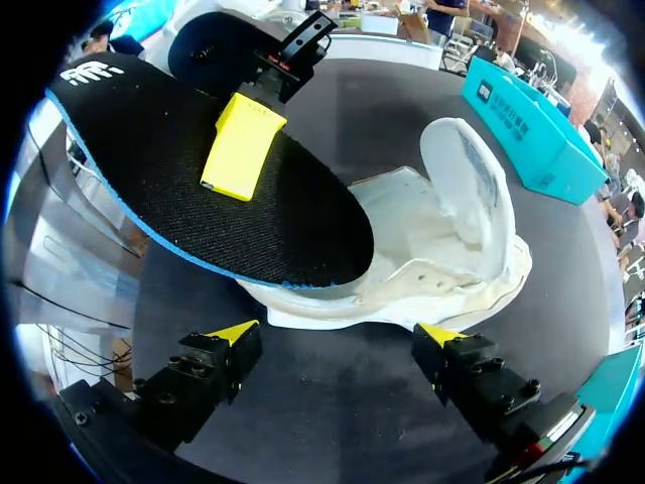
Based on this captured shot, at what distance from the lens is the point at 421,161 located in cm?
28.2

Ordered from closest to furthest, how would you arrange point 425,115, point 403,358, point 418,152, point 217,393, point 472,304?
point 217,393
point 472,304
point 403,358
point 418,152
point 425,115

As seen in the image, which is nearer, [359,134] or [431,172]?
[431,172]

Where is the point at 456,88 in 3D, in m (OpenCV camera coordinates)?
(0.365, -0.490, 0.433)

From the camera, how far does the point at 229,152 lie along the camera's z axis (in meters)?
0.064

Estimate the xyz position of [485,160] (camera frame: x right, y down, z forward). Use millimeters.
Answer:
(59, -34, 63)

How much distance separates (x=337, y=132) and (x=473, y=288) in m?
0.304

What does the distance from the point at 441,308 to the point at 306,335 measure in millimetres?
124

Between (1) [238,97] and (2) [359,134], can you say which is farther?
(2) [359,134]

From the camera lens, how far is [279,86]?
0.084m

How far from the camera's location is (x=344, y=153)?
287 mm

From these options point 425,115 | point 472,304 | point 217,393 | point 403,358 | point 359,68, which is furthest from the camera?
point 359,68

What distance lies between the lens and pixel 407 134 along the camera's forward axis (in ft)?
1.015

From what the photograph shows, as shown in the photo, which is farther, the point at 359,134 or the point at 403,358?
the point at 359,134

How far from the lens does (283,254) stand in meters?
0.079

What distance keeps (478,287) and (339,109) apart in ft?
1.255

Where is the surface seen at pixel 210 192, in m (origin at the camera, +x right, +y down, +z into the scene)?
(-0.045, -0.020, 0.064)

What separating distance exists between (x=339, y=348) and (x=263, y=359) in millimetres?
76

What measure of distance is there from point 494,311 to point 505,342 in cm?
7.7

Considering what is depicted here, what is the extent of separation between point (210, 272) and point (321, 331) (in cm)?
14.5

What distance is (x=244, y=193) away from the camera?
0.071 metres

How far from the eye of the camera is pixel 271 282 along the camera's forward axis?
0.240 feet

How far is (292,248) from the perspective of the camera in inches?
3.27
